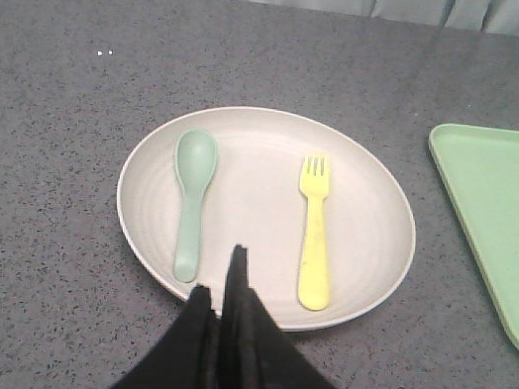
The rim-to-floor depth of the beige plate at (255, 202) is 2.9 centimeters.
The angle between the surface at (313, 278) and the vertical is 78°.
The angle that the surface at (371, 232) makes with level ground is 22°.
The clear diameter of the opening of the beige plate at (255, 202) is 21.4 centimeters.
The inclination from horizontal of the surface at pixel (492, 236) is 1°.
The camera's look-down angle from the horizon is 44°.
